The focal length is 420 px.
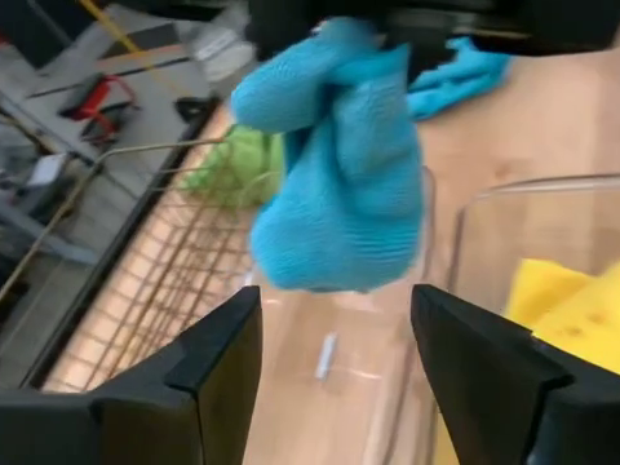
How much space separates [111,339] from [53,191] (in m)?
2.466

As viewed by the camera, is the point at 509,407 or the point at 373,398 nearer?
the point at 509,407

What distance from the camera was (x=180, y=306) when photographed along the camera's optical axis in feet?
1.583

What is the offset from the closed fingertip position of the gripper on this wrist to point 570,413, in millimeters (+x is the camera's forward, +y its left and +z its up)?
(-56, -27, -3)

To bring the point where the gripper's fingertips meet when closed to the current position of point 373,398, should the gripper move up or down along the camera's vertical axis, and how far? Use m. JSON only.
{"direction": "down", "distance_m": 0.114}

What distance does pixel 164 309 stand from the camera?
48.9 centimetres

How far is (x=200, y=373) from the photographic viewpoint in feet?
0.205

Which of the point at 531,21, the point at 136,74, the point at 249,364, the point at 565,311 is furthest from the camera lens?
the point at 136,74

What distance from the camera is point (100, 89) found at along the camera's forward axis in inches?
109.73

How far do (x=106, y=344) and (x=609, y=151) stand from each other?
0.560 meters

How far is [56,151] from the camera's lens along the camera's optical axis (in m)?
2.681

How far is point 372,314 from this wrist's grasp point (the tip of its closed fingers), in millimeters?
285

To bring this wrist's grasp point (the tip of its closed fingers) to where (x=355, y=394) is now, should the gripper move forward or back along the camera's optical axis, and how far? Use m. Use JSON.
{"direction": "forward", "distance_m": 0.235}

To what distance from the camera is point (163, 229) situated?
58.3 cm

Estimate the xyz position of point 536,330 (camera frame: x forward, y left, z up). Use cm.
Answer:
(24.7, -13.2, -5.7)

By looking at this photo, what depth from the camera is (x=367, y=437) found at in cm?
32.1

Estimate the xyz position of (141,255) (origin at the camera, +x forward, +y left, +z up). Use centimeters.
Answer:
(56.8, 23.3, -3.1)

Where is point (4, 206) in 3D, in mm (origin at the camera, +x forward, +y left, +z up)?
(1830, 1381, 120)

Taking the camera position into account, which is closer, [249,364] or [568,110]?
[249,364]

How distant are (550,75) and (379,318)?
0.328 m

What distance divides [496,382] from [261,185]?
44.4cm

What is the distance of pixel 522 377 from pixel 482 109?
470 millimetres

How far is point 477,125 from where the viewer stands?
0.462 m

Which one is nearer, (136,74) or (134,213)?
(134,213)

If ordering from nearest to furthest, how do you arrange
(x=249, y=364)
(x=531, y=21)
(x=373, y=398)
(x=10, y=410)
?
(x=10, y=410), (x=249, y=364), (x=531, y=21), (x=373, y=398)

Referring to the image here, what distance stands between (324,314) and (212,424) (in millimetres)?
341

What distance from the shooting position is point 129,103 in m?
2.929
